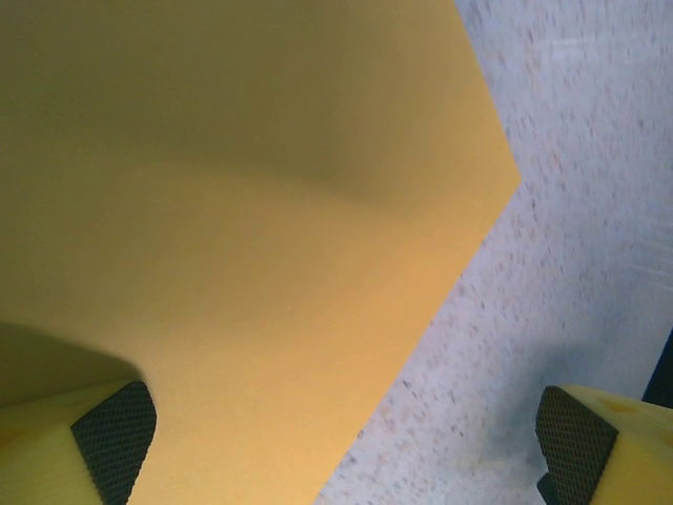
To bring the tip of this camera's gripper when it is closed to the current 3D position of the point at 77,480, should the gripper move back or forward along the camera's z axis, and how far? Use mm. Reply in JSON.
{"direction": "back", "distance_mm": 23}

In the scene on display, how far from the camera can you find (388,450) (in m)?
0.168

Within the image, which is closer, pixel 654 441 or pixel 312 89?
pixel 654 441

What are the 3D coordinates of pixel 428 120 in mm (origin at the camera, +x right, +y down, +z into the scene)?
(30, -43, 132)

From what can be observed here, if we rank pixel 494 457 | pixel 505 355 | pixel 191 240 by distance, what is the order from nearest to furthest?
pixel 191 240 → pixel 505 355 → pixel 494 457

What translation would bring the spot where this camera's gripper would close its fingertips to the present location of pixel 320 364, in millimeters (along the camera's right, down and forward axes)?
(-6, 2, 38)

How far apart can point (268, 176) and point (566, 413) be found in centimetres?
8.4

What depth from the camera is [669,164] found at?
0.303 meters

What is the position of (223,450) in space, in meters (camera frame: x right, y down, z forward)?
(-0.033, 0.057, 0.117)

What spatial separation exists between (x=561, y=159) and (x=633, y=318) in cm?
27.0

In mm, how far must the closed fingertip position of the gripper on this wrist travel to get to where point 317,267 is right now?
41

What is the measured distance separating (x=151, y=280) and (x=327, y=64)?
2.68 inches

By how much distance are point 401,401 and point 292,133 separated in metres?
0.113

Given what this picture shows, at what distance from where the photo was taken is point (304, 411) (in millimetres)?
132

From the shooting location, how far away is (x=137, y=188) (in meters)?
0.085

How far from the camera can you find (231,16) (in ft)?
0.275

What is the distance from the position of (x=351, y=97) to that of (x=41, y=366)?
9.6 cm

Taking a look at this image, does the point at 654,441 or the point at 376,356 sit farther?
the point at 376,356

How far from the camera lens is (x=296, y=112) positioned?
0.337ft

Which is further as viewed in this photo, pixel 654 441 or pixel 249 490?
pixel 249 490

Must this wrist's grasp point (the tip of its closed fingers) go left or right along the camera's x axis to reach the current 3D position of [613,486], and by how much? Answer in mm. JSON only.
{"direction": "right", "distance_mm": 45}

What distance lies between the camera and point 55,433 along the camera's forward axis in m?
0.067

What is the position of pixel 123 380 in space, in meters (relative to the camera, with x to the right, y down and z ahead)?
(-0.046, 0.028, 0.088)

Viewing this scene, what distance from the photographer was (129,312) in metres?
0.090

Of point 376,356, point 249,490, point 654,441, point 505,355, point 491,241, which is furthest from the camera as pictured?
point 505,355

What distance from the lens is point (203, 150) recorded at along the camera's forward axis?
91 mm

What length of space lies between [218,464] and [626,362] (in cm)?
43.8
